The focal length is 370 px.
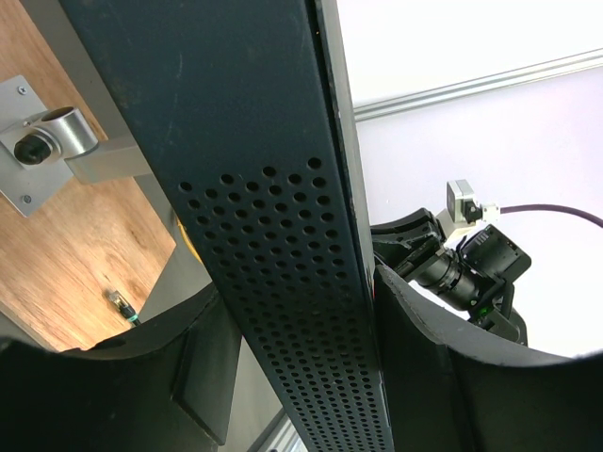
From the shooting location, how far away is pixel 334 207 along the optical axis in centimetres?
8.8

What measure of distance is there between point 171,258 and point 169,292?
5.0cm

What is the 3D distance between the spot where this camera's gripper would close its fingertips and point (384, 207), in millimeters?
826

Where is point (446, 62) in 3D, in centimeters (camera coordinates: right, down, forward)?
(33.9, -39.8, 88.6)

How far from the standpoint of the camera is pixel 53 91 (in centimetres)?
38.0

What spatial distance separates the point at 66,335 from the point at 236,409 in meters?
0.393

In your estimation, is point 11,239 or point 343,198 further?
point 11,239

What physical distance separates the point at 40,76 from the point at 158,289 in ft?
0.919

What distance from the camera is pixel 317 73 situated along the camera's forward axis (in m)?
0.069

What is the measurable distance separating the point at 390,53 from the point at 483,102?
267 mm

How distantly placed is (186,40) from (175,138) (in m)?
0.020

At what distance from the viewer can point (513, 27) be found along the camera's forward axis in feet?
2.728

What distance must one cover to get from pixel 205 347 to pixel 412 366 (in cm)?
5.1

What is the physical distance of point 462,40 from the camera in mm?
851

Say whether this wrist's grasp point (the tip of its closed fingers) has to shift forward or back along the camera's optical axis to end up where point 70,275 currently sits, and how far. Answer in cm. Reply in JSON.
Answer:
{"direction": "forward", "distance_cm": 21.5}

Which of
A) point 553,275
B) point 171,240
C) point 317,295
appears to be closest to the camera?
point 317,295

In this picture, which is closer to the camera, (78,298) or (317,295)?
(317,295)

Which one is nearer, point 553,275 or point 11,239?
point 11,239

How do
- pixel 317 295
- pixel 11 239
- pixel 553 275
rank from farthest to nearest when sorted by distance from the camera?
1. pixel 553 275
2. pixel 11 239
3. pixel 317 295

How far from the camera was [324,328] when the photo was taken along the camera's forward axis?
117 mm

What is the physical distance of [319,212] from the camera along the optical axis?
8.9cm

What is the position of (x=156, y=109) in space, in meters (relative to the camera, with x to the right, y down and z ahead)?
(-0.030, -0.024, 0.074)

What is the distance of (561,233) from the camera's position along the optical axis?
86.3 centimetres

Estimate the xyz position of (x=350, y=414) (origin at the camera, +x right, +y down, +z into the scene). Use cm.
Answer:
(1.8, 7.9, 15.4)

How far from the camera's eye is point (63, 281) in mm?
356

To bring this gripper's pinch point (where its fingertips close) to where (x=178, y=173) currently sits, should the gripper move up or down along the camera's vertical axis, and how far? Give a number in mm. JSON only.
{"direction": "up", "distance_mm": 31}

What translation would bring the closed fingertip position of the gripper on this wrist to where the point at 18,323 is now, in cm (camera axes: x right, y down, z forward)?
(-24.9, 6.4, 16.3)
